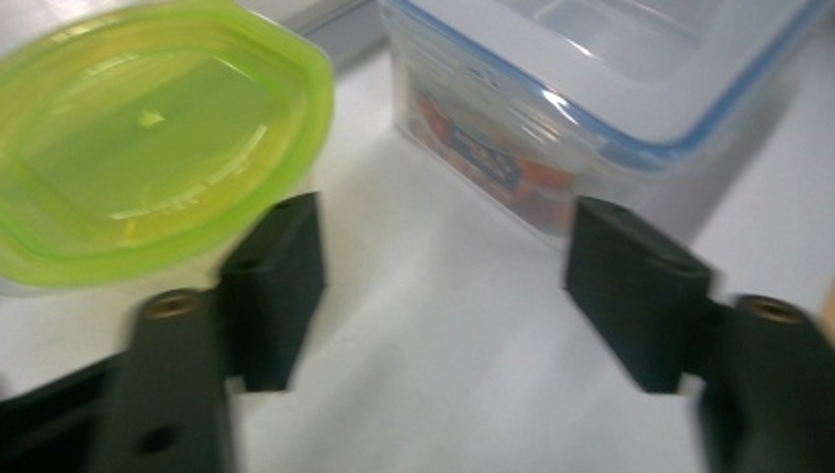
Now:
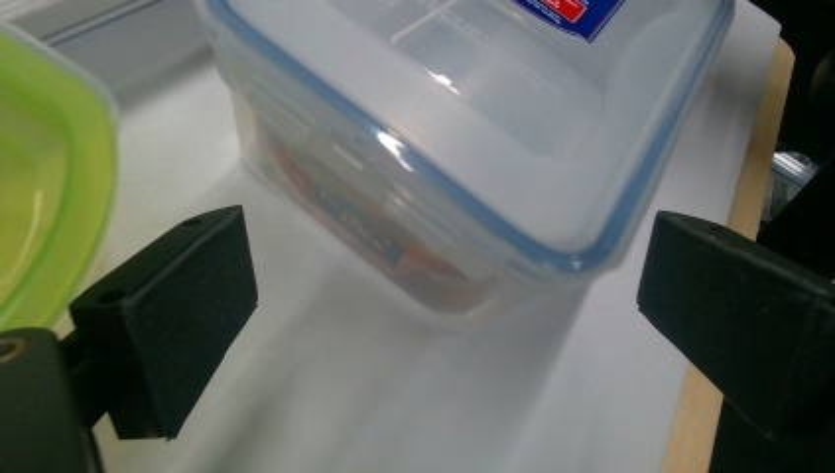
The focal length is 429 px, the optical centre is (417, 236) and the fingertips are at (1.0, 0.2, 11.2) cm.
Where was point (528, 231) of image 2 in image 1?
[625, 129]
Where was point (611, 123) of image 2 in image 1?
[708, 53]
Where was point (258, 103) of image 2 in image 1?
[417, 57]
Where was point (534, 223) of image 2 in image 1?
[631, 124]
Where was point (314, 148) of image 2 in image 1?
[453, 89]
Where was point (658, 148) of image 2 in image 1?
[759, 72]
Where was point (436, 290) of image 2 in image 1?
[547, 211]
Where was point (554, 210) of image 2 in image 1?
[650, 116]
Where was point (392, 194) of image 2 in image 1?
[512, 109]
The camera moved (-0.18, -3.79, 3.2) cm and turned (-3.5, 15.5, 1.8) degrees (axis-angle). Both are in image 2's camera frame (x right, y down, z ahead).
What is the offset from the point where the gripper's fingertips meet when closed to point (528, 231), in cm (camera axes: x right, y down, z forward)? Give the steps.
Match in image 1: (625, 129)
Lens distortion: small
With the camera's turn undone = (625, 129) rotated by (3.5, -15.5, -1.8) degrees = (494, 107)
Shift in y = 107 - 231 = -124 px
Pixels from centre = 107 - 236 = -129 px
Depth = (focal length · move down - pixels from centre · move ahead) / shift = (429 · (-3.79) - (-129) · 3.2) / (-124) = (-1625.91 - (-412.8)) / (-124) = -1213.11 / (-124) = 9.8 cm
Right of the camera = (x - centre x) · depth / focal length = (528 - 417) · 9.8 / 429 = 2.5 cm
Down from the camera = (y - centre y) · depth / focal length = (231 - 236) · 9.8 / 429 = -0.1 cm
From the fingertips = (right, down, depth) - fingertips = (2.5, -0.1, 9.8) - (1.0, 0.2, 11.2) = (1.5, -0.3, -1.4) cm
Would the fingertips close on that exact spot? yes
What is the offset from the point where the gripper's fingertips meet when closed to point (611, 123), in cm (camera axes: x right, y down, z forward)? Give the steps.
Match in image 1: (708, 53)
Lens distortion: small
With the camera's turn undone = (708, 53) rotated by (3.5, -15.5, -1.8) degrees = (562, 40)
Shift in y = 40 - 123 = -83 px
Pixels from centre = 40 - 236 = -196 px
Depth = (focal length · move down - pixels from centre · move ahead) / shift = (429 · (-3.79) - (-196) · 3.2) / (-83) = (-1625.91 - (-627.2)) / (-83) = -998.71 / (-83) = 12.0 cm
Right of the camera = (x - centre x) · depth / focal length = (611 - 417) · 12.0 / 429 = 5.4 cm
Down from the camera = (y - centre y) · depth / focal length = (123 - 236) · 12.0 / 429 = -3.2 cm
From the fingertips = (right, down, depth) - fingertips = (5.4, -3.2, 12.0) - (1.0, 0.2, 11.2) = (4.4, -3.4, 0.8) cm
Would the fingertips close on that exact spot? no
